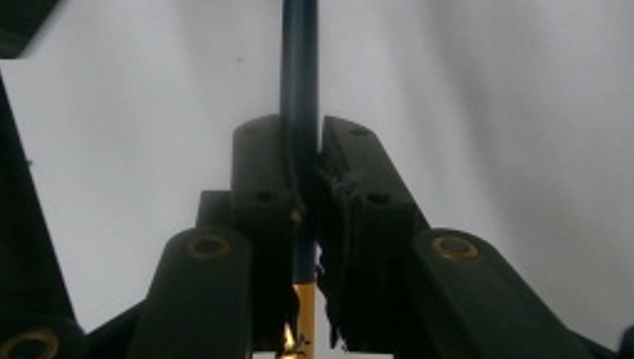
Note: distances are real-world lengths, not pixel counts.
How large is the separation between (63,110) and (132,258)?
2.70 inches

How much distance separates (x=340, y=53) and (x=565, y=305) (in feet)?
0.347

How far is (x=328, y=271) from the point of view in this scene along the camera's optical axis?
85 millimetres

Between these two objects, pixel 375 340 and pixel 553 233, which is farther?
pixel 553 233

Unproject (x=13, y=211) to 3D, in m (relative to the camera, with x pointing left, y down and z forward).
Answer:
(0.129, 0.014, 0.216)

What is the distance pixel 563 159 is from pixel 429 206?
0.137 ft

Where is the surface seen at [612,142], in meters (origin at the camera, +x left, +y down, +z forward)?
(-0.086, -0.011, 0.170)

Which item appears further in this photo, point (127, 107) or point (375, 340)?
point (127, 107)

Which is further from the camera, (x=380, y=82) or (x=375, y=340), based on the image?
(x=380, y=82)

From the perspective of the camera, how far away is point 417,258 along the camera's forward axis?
0.074 metres

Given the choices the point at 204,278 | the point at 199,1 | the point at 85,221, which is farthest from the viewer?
the point at 85,221

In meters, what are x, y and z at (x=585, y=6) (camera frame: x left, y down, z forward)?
(-0.079, -0.052, 0.168)

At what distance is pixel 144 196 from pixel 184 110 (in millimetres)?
38

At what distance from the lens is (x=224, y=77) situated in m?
0.195

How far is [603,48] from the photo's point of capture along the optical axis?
168 millimetres

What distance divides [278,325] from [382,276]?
0.055 ft

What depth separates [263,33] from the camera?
7.49 inches

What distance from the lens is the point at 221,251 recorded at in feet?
0.233

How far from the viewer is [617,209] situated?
0.172m

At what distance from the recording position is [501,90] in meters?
0.175

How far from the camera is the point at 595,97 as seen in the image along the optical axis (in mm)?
170

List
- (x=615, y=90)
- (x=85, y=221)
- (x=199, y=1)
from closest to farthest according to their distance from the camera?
(x=615, y=90) < (x=199, y=1) < (x=85, y=221)

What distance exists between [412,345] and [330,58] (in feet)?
0.416
